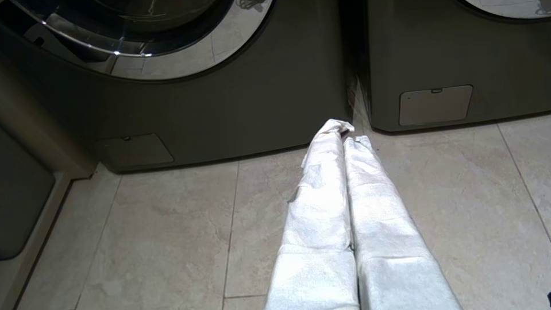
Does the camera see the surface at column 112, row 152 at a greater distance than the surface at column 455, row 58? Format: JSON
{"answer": true}

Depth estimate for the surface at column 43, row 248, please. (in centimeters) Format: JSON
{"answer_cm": 98.1}

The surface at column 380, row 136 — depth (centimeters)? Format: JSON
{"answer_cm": 96.4}

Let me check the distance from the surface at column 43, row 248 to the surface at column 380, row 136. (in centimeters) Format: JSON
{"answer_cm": 88.5}

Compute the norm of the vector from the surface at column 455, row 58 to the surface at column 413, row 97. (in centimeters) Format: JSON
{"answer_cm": 12.4}

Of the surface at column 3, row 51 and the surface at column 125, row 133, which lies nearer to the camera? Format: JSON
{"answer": "surface at column 3, row 51"}

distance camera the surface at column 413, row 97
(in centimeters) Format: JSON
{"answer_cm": 84.7}

